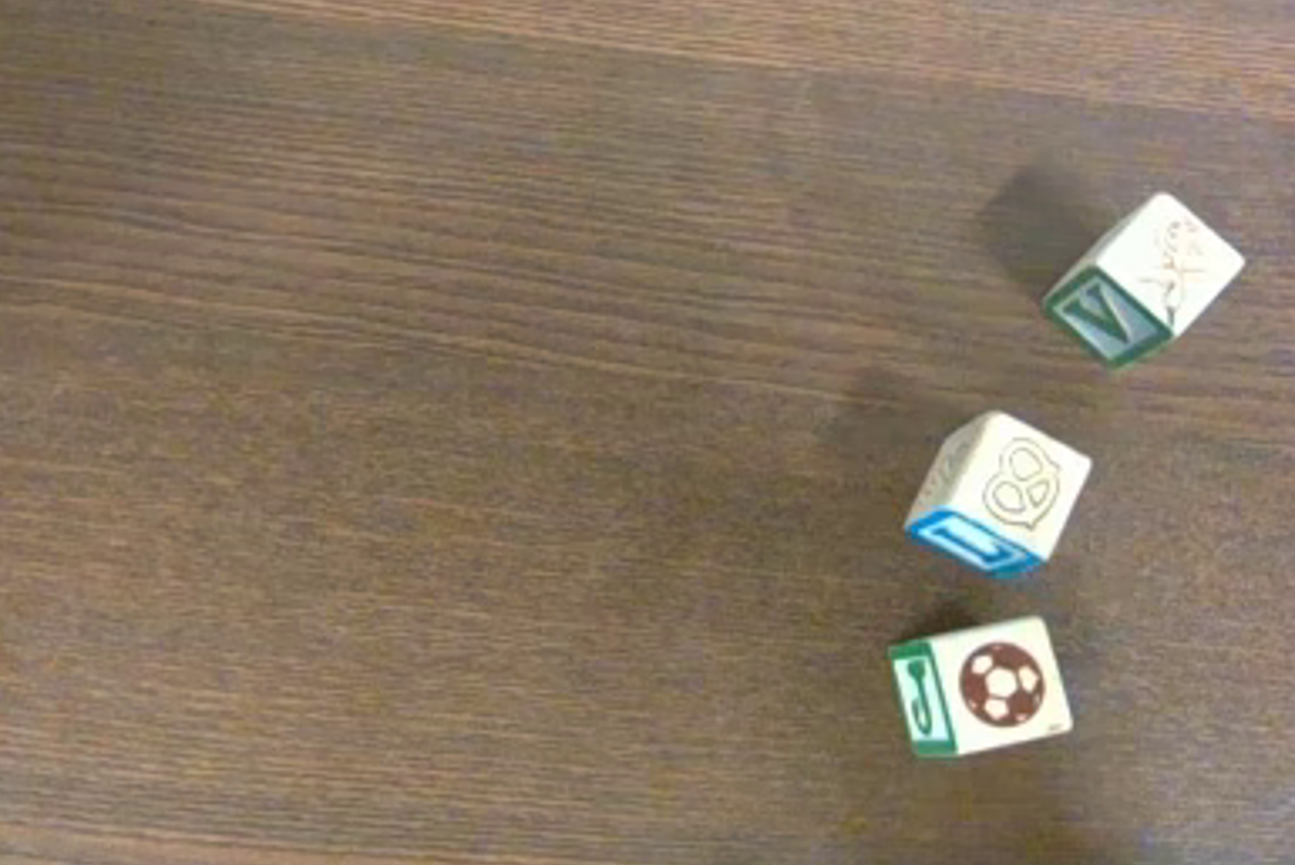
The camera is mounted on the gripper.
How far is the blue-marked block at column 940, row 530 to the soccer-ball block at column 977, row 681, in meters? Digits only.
0.046

